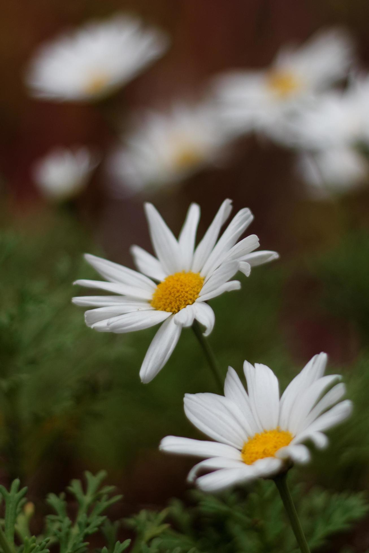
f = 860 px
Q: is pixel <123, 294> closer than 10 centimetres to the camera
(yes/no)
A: no
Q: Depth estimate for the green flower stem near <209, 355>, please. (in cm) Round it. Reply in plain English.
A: Close to 22 centimetres.
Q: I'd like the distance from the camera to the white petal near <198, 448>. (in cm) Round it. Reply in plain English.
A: That's 19 centimetres.
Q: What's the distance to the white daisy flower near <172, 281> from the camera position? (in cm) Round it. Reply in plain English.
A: Its depth is about 23 centimetres.
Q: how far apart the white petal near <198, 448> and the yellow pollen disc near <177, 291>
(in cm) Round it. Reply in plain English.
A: I get 5 centimetres.
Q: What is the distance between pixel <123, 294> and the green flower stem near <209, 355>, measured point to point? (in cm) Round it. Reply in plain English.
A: 3 centimetres
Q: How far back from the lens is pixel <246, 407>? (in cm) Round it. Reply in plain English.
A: Looks like 20 centimetres.
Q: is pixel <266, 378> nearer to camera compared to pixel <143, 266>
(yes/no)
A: yes
